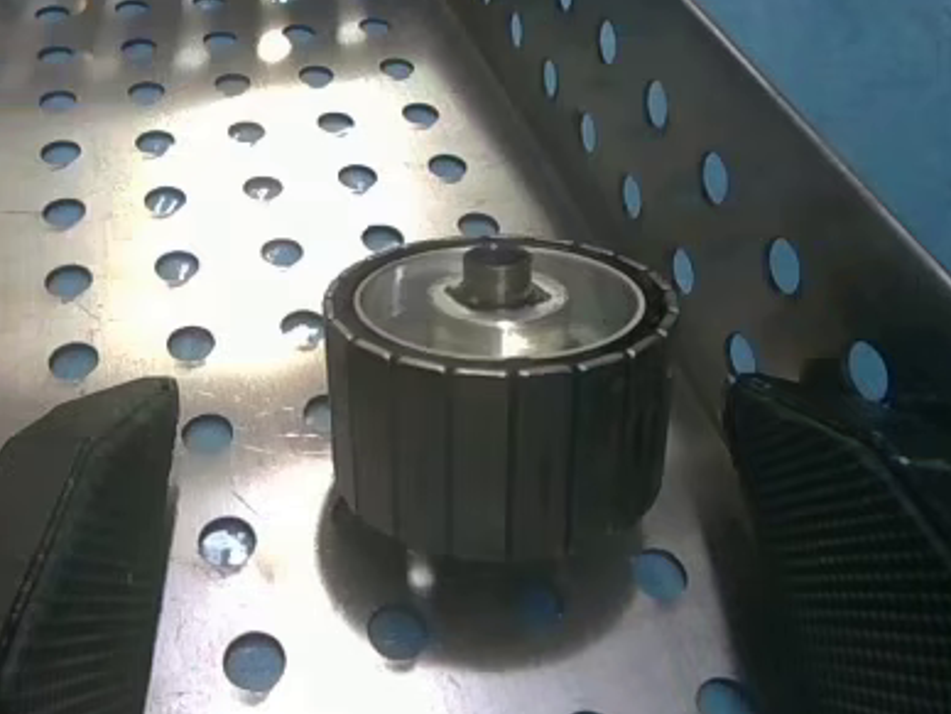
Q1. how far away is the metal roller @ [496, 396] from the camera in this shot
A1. about 9.0 cm

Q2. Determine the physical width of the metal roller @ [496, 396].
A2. about 3.5 cm

